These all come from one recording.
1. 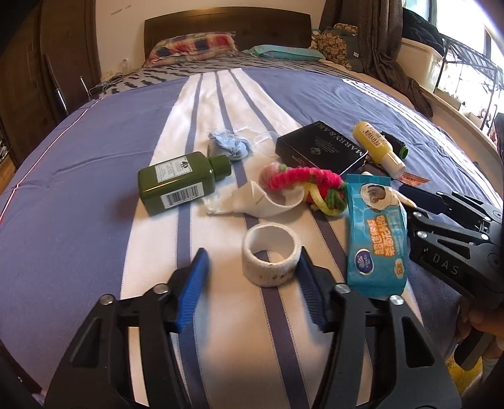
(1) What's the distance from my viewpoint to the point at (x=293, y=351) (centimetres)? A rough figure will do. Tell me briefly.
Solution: 8cm, roughly.
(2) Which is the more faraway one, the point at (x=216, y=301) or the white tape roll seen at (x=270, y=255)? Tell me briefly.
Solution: Probably the white tape roll seen at (x=270, y=255).
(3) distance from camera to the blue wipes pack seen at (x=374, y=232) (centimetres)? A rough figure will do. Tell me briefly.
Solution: Roughly 11cm.
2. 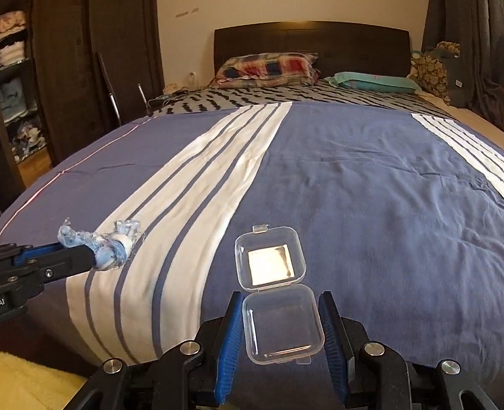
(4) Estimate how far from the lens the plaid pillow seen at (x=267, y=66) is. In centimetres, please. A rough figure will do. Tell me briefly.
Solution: Around 146cm.
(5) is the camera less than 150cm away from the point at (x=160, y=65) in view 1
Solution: Yes.
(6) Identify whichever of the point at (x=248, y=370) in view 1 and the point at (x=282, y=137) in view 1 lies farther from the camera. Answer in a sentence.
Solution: The point at (x=282, y=137) in view 1 sits farther back.
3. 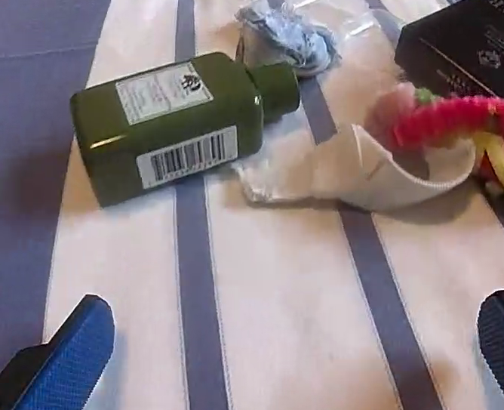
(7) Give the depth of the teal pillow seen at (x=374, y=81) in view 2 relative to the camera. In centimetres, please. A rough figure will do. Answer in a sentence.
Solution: That's 129cm.
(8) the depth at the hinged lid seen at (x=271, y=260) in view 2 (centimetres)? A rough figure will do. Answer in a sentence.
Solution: I'd say 14cm.
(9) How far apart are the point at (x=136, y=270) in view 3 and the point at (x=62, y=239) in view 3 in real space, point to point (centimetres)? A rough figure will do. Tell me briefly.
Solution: Somewhere around 3cm.
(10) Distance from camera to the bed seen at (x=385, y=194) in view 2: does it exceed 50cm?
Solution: No.
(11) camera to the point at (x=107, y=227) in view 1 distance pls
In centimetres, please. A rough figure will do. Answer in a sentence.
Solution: It's roughly 13cm from the lens.
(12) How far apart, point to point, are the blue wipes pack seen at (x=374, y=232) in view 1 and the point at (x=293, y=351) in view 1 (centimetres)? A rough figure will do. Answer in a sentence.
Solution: It's about 9cm.
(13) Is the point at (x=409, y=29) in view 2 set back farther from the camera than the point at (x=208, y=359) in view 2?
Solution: Yes.
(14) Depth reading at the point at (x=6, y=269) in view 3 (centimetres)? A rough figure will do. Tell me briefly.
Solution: Close to 14cm.
